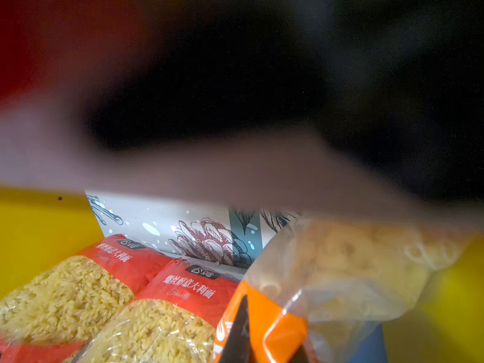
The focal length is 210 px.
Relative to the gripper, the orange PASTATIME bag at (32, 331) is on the left.
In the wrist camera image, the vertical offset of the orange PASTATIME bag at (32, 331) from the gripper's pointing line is 15 cm down.
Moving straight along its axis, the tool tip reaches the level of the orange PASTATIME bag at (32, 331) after 7 cm.
